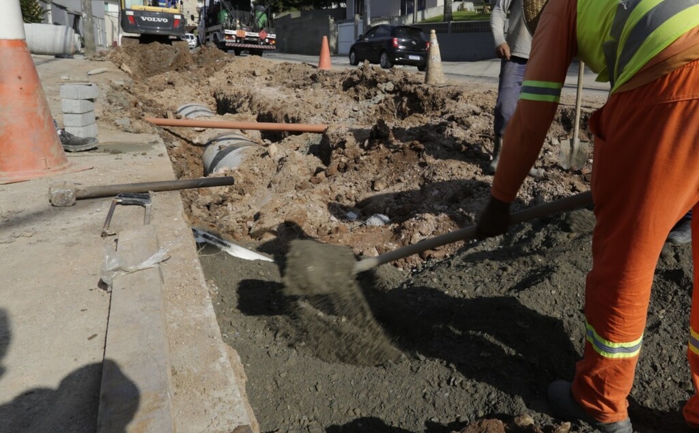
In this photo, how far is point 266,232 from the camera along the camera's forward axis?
187 inches

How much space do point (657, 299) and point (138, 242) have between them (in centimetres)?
283

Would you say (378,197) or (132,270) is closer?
(132,270)

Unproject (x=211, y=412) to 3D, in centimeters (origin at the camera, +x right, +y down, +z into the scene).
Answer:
(-50, 70, 189)

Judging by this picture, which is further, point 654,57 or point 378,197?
point 378,197

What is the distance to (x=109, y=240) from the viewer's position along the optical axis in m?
3.26

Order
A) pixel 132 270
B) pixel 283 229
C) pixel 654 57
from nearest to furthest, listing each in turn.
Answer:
pixel 654 57
pixel 132 270
pixel 283 229

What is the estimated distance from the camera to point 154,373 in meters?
1.97

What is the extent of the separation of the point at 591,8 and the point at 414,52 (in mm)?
14144

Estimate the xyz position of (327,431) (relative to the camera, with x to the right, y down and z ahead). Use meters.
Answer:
(-0.10, 0.94, 2.29)

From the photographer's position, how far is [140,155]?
5.43m

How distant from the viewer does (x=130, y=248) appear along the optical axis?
3014mm

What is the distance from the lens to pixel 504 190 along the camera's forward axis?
211 centimetres

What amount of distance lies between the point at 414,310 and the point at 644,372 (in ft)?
3.75

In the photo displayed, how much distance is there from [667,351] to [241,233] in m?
3.47

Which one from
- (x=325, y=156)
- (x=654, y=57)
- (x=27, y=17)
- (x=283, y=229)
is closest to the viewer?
(x=654, y=57)

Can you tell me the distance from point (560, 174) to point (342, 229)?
6.38 feet

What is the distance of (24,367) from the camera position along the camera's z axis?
209 centimetres

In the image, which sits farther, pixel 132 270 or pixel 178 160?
pixel 178 160

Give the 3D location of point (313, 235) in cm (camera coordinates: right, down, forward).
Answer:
(-33, 17, 482)

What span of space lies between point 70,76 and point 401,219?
981cm

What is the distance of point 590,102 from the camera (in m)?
6.25

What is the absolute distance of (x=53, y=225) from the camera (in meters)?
3.51
